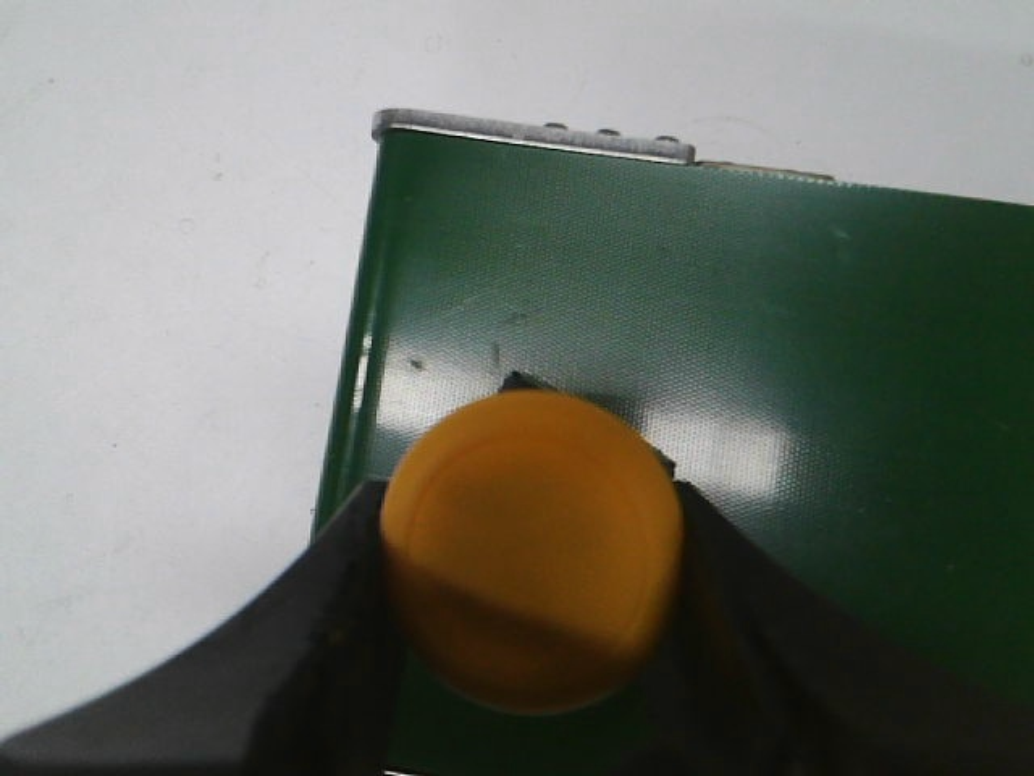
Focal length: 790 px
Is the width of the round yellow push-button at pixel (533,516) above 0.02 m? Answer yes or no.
Yes.
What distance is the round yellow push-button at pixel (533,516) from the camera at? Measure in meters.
About 0.101 m.
